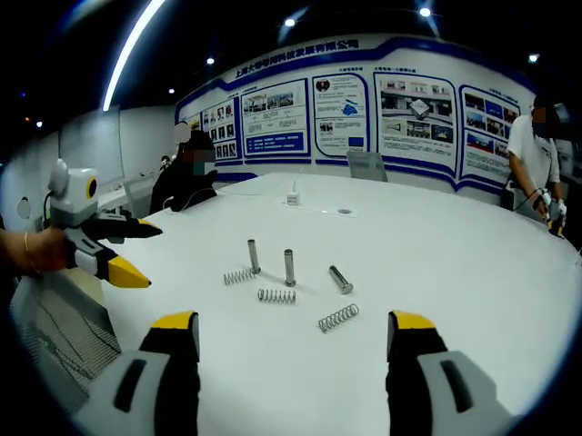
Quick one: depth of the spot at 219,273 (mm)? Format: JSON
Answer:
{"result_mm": 305}
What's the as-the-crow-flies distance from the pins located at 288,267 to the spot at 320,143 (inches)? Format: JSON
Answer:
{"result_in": 89.5}
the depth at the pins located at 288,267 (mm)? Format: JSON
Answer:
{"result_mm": 265}
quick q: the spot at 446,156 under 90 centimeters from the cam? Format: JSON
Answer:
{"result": false}
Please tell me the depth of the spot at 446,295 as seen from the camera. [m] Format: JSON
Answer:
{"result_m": 0.211}
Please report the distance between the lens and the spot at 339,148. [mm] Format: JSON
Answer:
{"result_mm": 2144}
